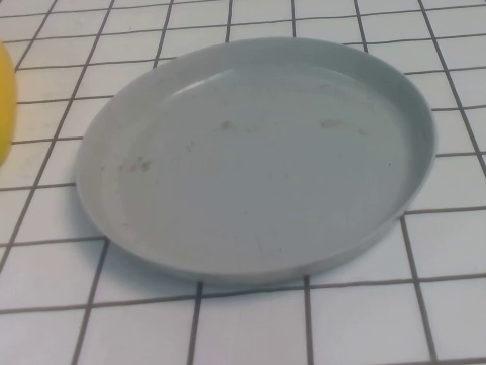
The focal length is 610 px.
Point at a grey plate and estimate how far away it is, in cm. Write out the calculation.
Location: (127, 217)
Endpoints: (82, 204), (434, 119)
Size in pixels = √((434 - 82)² + (204 - 119)²) = 362 px
Physical size ≈ 18.5 cm
Distance = focal length × physical size / size in pixels = 610 × 18.5 / 362 = 31.2 cm
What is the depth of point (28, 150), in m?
0.354
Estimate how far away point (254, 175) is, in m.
0.326
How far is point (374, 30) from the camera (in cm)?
43.7
